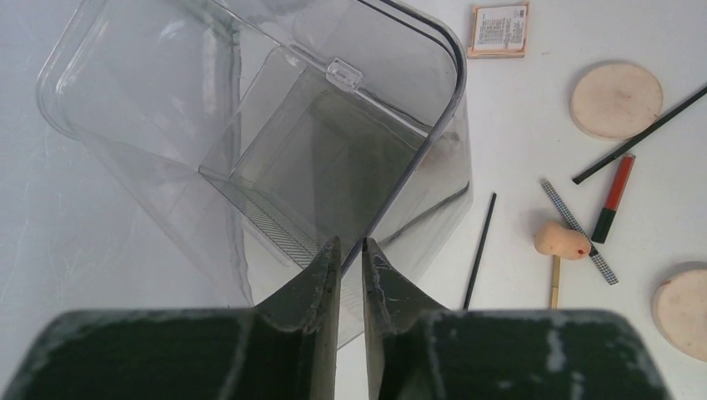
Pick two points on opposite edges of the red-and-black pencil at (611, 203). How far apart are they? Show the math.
Real span ≈ 10.4 cm
Edges: (597, 241), (630, 154)
Apparent span = √((630 − 597)² + (241 − 154)²) = 93 px
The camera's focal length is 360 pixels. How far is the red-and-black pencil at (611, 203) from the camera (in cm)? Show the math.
Depth = focal length × real span / apparent span = 360 × 10.4 / 93 = 40.3 cm
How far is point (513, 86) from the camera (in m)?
0.45
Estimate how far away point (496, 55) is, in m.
0.46
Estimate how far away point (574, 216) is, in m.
0.41
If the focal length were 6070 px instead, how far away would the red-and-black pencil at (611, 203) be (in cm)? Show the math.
Depth = focal length × real span / apparent span = 6070 × 10.4 / 93 = 678.8 cm
